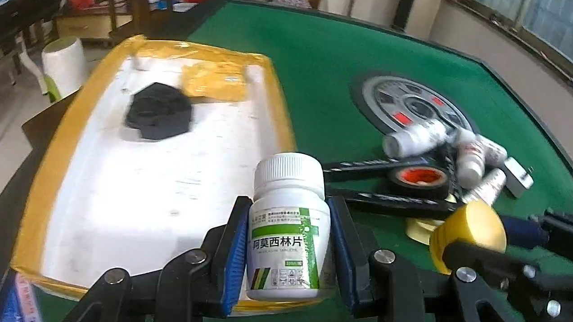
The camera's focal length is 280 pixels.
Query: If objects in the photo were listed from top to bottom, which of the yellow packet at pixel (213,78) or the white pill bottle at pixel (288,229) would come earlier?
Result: the yellow packet
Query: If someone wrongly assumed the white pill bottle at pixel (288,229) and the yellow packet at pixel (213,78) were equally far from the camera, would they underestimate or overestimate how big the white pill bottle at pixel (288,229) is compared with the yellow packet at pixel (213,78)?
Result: overestimate
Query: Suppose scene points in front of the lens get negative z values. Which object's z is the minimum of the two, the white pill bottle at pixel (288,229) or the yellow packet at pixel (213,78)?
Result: the yellow packet
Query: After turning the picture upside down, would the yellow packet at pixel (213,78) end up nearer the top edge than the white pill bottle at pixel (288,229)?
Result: no
